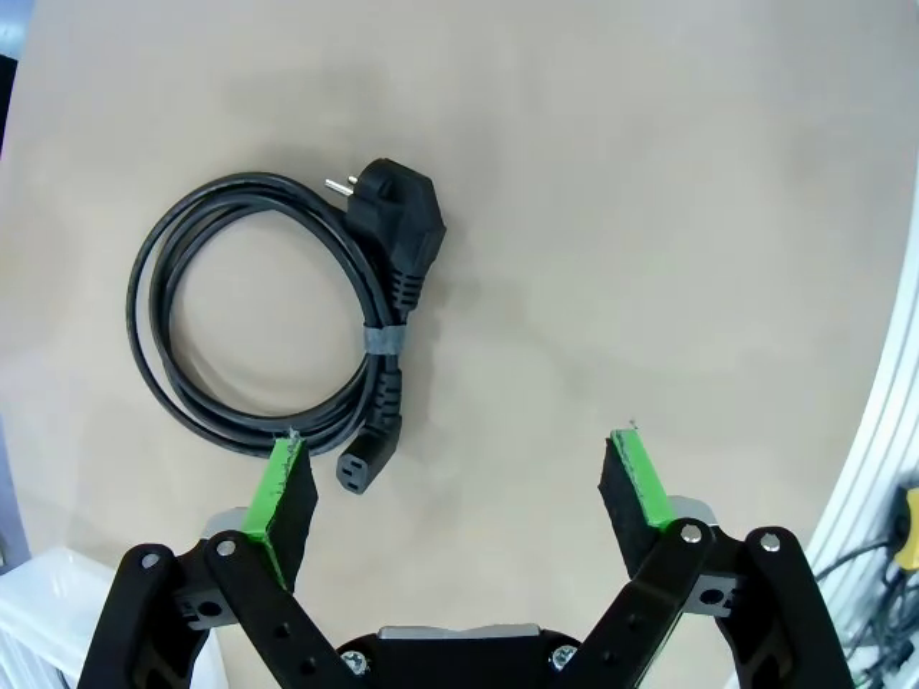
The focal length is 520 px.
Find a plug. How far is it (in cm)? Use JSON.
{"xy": [394, 218], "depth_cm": 21.3}
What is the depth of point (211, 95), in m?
0.234
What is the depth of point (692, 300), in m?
0.237
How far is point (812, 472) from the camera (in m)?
0.252
